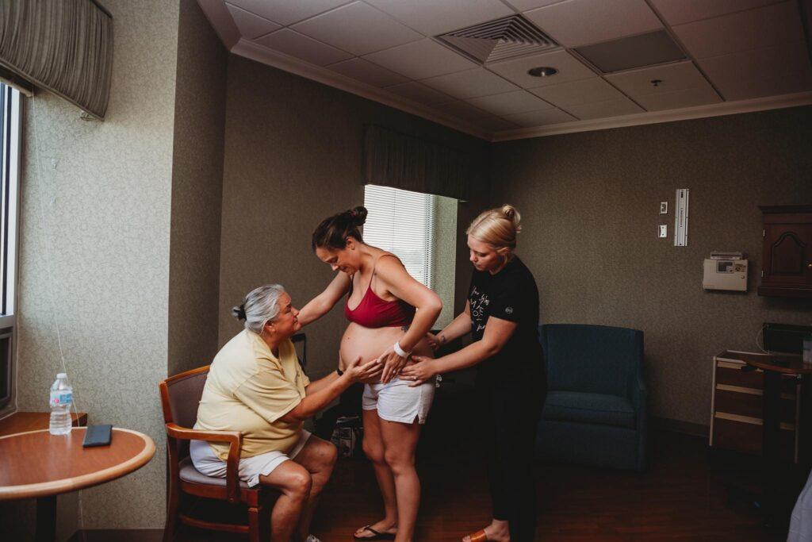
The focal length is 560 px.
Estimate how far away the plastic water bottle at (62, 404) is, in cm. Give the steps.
Opposite edges: (62, 372), (61, 435)
Physical span ≈ 23.1 cm
Apparent span = √((62 - 61)² + (435 - 372)²) = 63 px
Distance from the camera = focal length · physical span / apparent span = 560 · 23.1 / 63 = 205.3 cm
